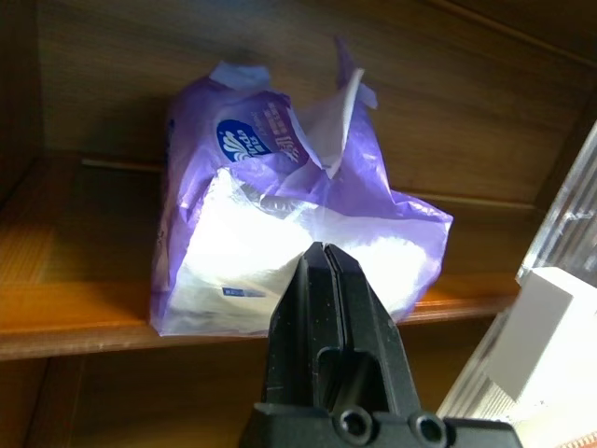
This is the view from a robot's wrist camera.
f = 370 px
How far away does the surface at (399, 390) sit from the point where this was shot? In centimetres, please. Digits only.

6.5

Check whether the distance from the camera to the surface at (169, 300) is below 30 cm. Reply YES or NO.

YES

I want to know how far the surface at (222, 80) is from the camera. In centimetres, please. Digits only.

20.5

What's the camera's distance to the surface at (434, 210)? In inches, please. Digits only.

5.1

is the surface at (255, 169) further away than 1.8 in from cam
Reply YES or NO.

YES

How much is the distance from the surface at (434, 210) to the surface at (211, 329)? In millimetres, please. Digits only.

90

